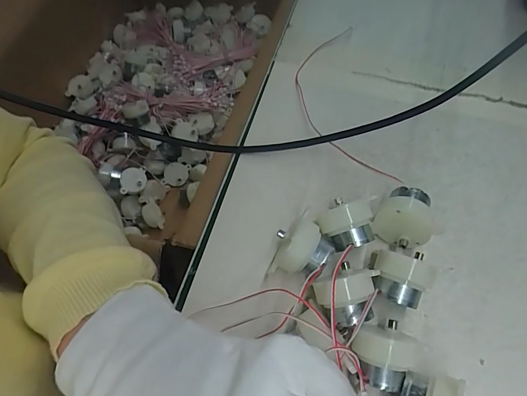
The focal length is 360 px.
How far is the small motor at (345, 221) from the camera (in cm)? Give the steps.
Edge pixels: (317, 219), (372, 219)
Actual size ≈ 3.3 cm
Size in the image = 372 - 317 = 55 px
Distance from the camera = focal length × actual size / size in the image = 360 × 3.3 / 55 = 21.6 cm
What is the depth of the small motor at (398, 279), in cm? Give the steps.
Edge pixels: (372, 279), (434, 279)
Actual size ≈ 3.5 cm
Size in the image = 434 - 372 = 62 px
Distance from the camera = focal length × actual size / size in the image = 360 × 3.5 / 62 = 20.3 cm
